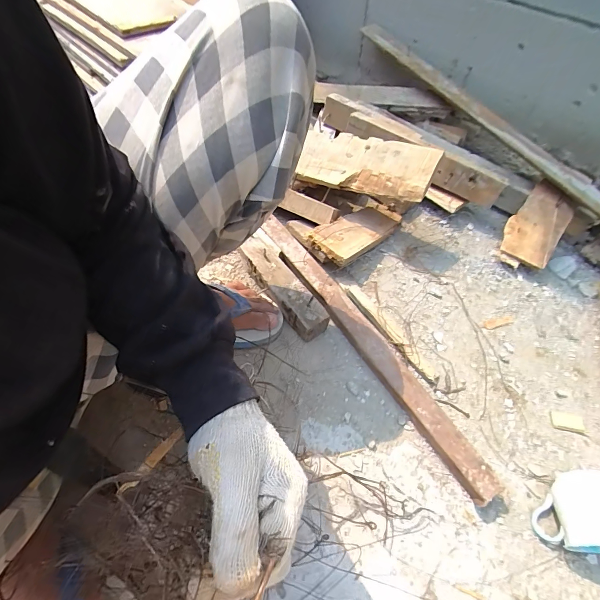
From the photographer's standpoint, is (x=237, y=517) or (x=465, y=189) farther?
(x=465, y=189)

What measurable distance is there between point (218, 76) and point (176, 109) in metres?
0.041

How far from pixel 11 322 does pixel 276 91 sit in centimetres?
24.0

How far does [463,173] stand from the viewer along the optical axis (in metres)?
0.616

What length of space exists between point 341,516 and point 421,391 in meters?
0.184

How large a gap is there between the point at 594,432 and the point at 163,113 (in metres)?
0.643

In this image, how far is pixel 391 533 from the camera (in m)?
0.394

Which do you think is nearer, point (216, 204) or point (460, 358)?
point (216, 204)

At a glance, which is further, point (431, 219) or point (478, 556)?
point (431, 219)

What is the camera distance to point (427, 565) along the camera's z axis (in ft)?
1.241

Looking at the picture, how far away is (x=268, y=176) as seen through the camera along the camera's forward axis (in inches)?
11.59

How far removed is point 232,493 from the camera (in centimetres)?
19.9

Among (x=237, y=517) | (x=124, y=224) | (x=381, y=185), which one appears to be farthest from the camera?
(x=381, y=185)

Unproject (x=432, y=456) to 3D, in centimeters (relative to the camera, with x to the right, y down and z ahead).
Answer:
(17.4, 20.5, 44.3)

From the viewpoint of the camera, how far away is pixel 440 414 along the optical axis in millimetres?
434

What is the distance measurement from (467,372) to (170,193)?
18.53 inches

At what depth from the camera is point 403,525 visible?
1.304 feet

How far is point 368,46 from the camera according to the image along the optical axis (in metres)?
0.775

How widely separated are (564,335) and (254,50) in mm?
601

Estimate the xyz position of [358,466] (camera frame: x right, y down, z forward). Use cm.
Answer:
(7.5, 21.3, 43.1)

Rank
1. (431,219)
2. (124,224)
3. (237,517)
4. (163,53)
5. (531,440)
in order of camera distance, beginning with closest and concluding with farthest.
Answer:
1. (237,517)
2. (124,224)
3. (163,53)
4. (531,440)
5. (431,219)

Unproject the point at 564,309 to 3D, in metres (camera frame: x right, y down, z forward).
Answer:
(0.449, 0.017, 0.572)

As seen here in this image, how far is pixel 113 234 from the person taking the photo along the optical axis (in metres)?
0.240
